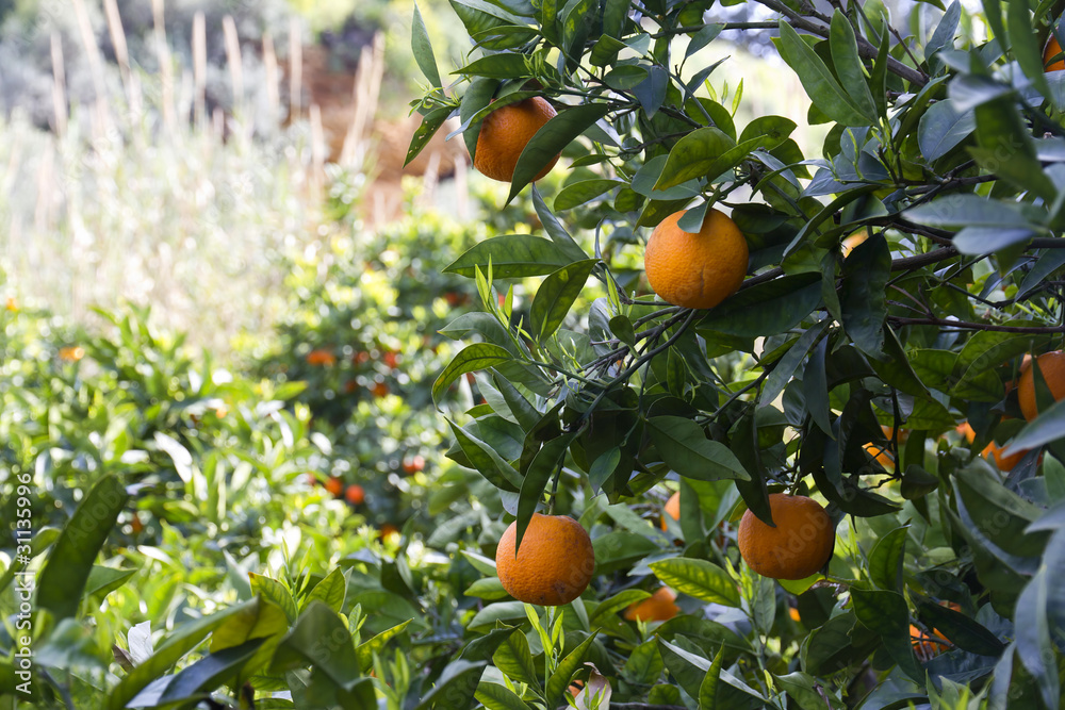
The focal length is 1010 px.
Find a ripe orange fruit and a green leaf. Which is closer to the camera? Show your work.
Ripe orange fruit: at (697, 261), depth ≈ 65.9 cm
Green leaf: at (80, 548), depth ≈ 53.4 cm
Compare the depths: 53.4 < 65.9
Closer to the camera: green leaf
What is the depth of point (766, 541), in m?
0.717
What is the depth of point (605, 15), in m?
0.712
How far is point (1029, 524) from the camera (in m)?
0.538
